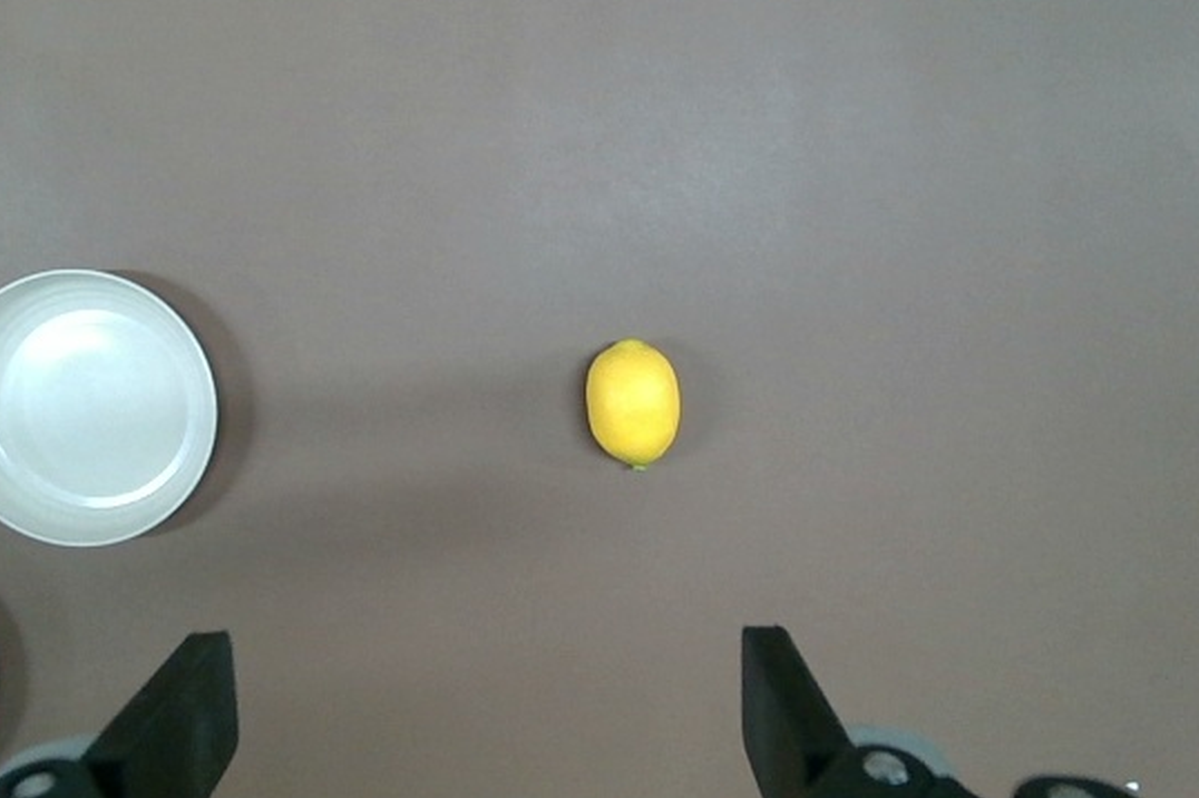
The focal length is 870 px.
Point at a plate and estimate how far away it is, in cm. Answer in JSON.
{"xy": [79, 413], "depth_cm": 61.9}
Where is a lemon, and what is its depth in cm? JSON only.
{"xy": [634, 391], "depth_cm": 57.5}
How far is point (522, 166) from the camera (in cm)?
61.8
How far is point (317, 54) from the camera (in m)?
0.612
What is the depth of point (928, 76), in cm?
61.3
